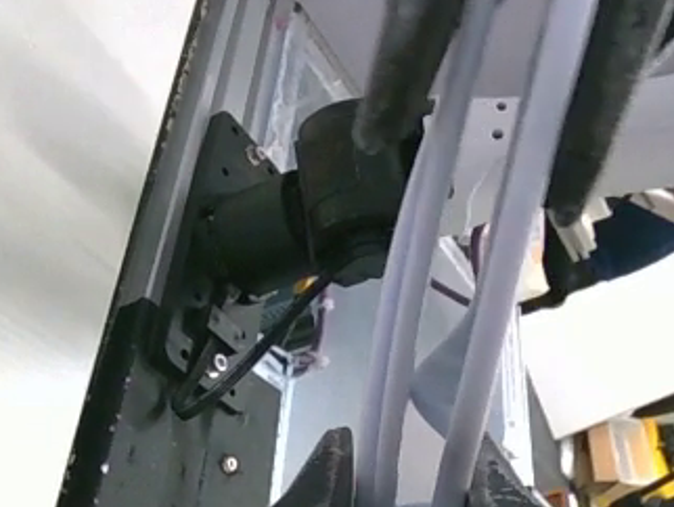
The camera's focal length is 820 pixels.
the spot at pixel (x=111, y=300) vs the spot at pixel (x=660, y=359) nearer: The spot at pixel (x=111, y=300)
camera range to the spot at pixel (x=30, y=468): 13.6 inches
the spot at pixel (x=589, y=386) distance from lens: 159.8 inches
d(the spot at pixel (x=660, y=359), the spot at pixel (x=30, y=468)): 156.6 inches
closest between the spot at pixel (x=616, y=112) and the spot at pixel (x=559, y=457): The spot at pixel (x=616, y=112)
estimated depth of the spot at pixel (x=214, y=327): 17.9 inches
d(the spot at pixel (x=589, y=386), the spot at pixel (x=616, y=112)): 166.6 inches
